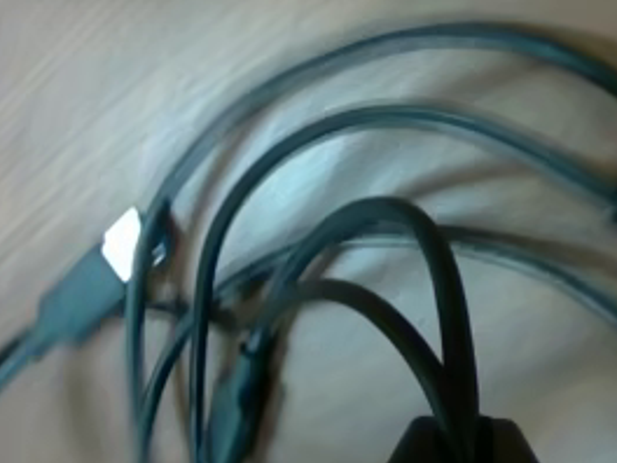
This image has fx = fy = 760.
Q1. Tell me how far it is between the surface at (85, 412) and the surface at (594, 452). Measure in inches.
A1. Somewhere around 5.7 inches.

Q2. I want to know how far the surface at (85, 412) is from the camera. Measure in inches.
A2. Estimated at 9.0 inches.

Q3. distance the surface at (576, 389) and the surface at (354, 106)
Measure in inches.
A3. About 2.7 inches.

Q4. Which is the closer of the two, the surface at (150, 171) or the surface at (594, 452)?
A4. It's the surface at (594, 452).

Q5. Who's closer to the camera, the surface at (354, 106) or the surface at (89, 148)?
A5. the surface at (354, 106)

Q6. Calculate the distance from the surface at (150, 171) to the surface at (89, 148). Measure in inches.
A6. About 0.8 inches, straight-line.

Q7. From this vantage point, how far off is the surface at (576, 389), in inches?
A7. The depth is 5.3 inches.

